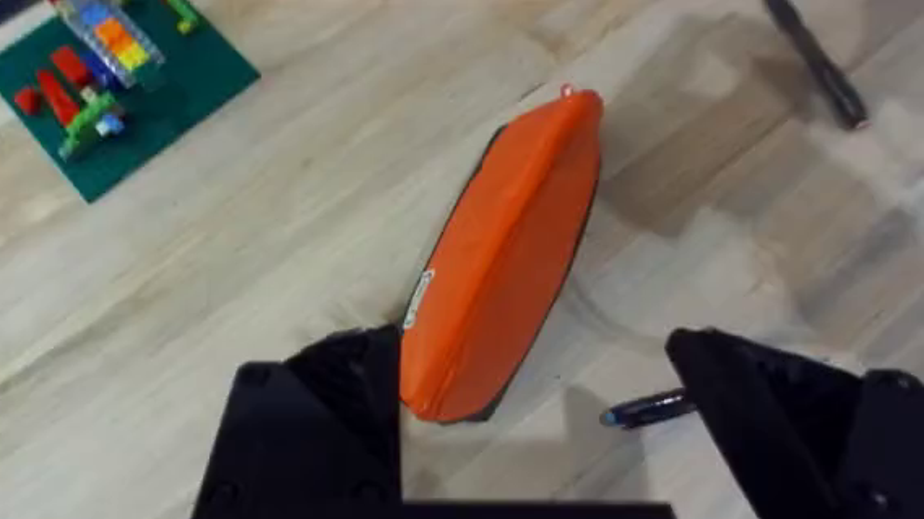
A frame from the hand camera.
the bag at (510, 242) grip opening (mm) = 86
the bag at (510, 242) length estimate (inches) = 8.4
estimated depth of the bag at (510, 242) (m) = 0.313
